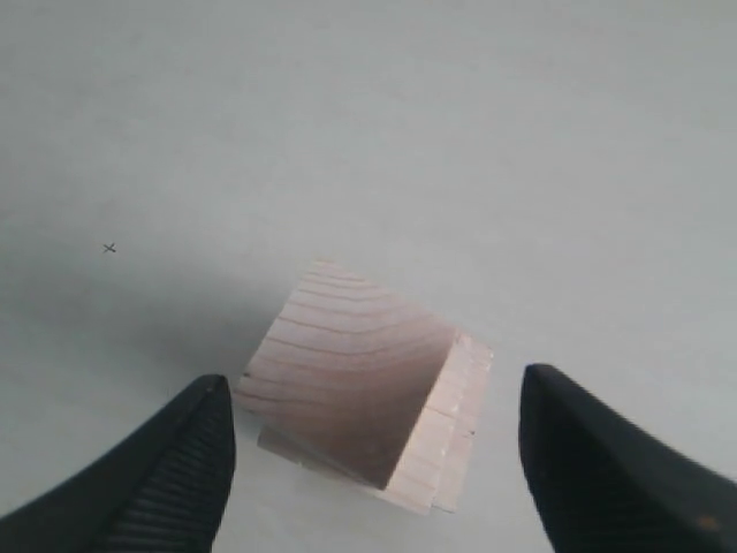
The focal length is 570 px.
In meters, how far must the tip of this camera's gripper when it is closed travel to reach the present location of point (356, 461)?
0.010

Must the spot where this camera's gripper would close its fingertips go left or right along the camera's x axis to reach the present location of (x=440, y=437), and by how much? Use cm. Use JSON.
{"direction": "right", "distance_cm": 1.9}

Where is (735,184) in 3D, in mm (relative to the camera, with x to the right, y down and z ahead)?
(261, -49, 405)

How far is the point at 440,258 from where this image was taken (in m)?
0.379

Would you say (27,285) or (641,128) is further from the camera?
(641,128)

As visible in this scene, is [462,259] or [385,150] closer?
[462,259]

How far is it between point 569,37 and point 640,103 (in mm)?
77

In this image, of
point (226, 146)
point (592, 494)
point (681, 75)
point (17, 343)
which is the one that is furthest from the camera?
point (681, 75)

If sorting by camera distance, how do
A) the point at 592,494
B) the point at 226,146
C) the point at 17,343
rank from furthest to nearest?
the point at 226,146 → the point at 17,343 → the point at 592,494

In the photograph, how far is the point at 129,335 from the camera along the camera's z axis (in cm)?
35.8

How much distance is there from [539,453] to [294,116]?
35.6 centimetres

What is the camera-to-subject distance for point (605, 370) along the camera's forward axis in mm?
355

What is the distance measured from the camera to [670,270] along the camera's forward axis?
380 mm

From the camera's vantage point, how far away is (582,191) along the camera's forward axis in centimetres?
40.0

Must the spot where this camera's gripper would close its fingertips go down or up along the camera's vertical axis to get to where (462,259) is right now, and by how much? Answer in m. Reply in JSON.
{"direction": "up", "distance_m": 0.030}

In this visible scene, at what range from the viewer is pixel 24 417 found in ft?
1.114

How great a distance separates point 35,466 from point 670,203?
1.435 ft

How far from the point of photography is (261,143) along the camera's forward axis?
0.411m

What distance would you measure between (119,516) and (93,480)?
0.011 meters

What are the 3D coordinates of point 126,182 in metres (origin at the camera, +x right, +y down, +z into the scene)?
(-0.168, -0.050, 0.398)

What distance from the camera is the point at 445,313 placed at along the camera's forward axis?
0.366m

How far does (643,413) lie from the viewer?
346 mm

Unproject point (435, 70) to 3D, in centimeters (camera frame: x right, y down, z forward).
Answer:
(5.3, -14.2, 43.9)

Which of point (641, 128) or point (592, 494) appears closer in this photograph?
point (592, 494)

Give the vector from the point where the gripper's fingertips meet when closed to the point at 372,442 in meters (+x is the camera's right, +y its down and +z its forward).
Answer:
(0.000, 0.006, -0.001)

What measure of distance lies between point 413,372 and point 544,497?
38 millimetres

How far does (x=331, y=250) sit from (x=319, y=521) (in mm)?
163
